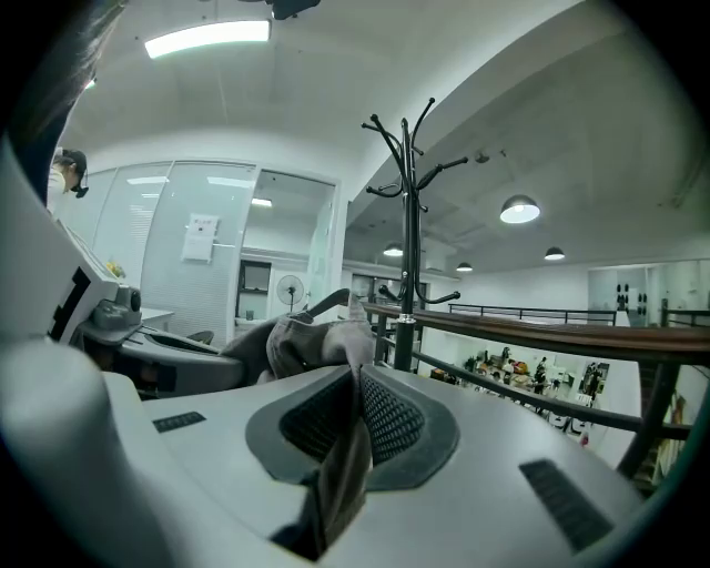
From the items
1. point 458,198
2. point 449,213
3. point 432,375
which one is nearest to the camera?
point 458,198

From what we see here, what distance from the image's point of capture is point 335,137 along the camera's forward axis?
1.777 metres

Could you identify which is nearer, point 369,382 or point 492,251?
point 369,382

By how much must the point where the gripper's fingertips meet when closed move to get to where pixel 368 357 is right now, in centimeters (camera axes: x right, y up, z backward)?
(1.6, 0.1, -0.2)

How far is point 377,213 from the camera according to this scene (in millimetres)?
4024

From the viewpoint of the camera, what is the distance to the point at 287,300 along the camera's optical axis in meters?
4.153

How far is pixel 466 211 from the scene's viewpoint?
10.885 ft

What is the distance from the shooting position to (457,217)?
3650 millimetres

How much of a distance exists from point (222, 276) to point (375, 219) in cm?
381.0

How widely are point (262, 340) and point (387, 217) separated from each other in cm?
450.7

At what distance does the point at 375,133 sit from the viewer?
4.908 ft

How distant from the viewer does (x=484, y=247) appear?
14.622ft

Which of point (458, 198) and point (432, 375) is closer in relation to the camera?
point (458, 198)

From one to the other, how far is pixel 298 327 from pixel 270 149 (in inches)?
90.51

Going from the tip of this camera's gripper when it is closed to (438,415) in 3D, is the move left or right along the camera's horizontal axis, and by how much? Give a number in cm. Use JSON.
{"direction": "right", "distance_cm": 4.1}

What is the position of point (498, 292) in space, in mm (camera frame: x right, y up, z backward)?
(4221, -297, -4092)

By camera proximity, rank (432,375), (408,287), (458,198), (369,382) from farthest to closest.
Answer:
(432,375) → (458,198) → (408,287) → (369,382)

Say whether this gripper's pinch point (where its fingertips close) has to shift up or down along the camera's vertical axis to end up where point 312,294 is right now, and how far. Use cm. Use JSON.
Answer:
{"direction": "down", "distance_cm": 11.5}

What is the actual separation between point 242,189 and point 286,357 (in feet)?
6.741

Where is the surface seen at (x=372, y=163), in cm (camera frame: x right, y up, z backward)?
(15.8, 118.1, -146.0)

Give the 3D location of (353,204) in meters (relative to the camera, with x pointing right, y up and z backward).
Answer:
(-0.036, 0.949, -1.937)

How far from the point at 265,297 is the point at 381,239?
3827mm

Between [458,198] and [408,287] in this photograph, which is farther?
[458,198]

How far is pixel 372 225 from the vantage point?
4635 millimetres

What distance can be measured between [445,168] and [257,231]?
4.161m

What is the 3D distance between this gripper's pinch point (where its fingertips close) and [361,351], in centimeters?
1.2

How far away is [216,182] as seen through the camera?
133.1 cm
